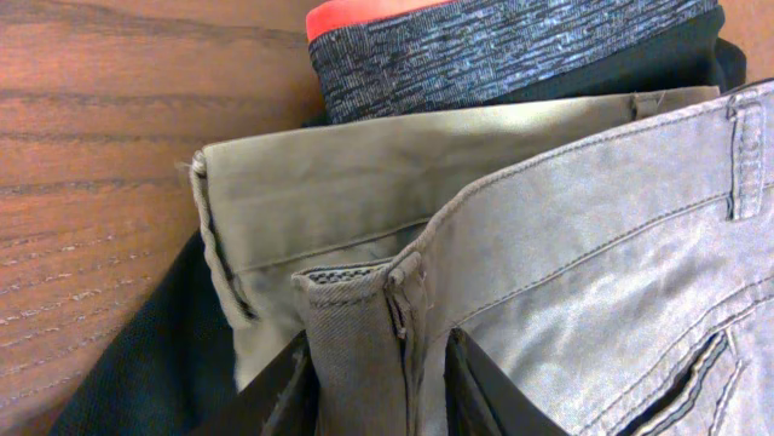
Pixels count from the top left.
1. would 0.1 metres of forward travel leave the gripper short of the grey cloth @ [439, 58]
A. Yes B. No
B
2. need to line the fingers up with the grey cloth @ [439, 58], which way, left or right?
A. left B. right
B
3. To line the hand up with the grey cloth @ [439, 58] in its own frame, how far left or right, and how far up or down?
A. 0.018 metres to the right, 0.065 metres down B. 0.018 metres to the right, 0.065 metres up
B
